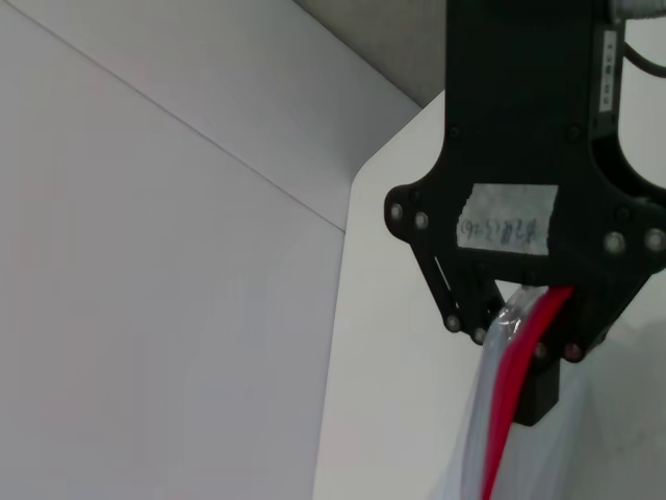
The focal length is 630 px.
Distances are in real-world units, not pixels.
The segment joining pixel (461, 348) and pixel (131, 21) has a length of 419 mm.
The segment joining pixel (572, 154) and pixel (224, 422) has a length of 377 mm.
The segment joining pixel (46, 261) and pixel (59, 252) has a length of 12 mm.
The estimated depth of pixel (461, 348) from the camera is 356 mm.
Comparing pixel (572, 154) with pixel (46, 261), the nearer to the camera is pixel (572, 154).
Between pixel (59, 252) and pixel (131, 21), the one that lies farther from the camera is pixel (131, 21).
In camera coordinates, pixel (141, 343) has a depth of 441 mm.
